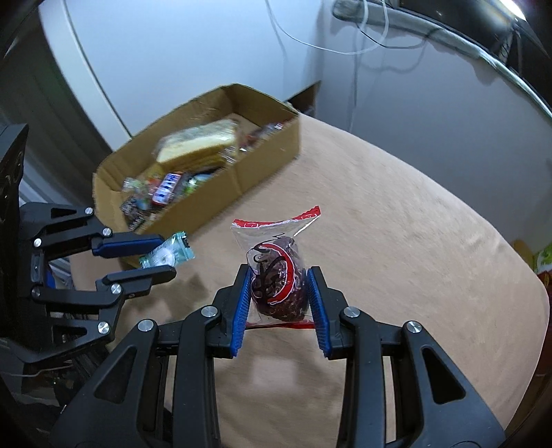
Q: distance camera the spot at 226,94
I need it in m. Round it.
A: 0.30 m
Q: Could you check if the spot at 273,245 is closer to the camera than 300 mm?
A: yes
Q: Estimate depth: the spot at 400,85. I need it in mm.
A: 456 mm
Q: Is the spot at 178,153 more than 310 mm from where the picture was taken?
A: no
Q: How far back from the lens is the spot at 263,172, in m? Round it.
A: 0.24 m
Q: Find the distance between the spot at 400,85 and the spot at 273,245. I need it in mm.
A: 643 mm
